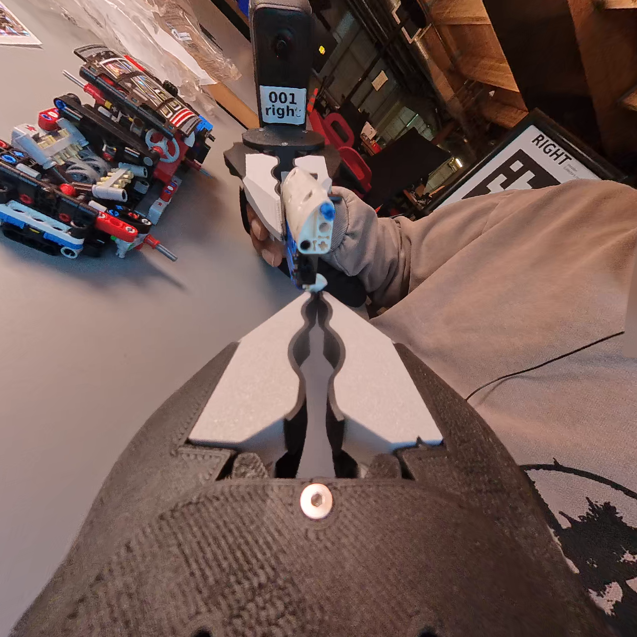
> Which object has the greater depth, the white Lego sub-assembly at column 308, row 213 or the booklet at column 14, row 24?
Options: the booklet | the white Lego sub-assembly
the booklet
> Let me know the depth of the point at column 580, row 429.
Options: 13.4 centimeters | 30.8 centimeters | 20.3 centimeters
20.3 centimeters
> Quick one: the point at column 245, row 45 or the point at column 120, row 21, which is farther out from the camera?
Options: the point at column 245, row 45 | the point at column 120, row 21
the point at column 245, row 45
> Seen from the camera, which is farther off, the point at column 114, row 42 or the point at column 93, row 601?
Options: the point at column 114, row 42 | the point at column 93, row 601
the point at column 114, row 42
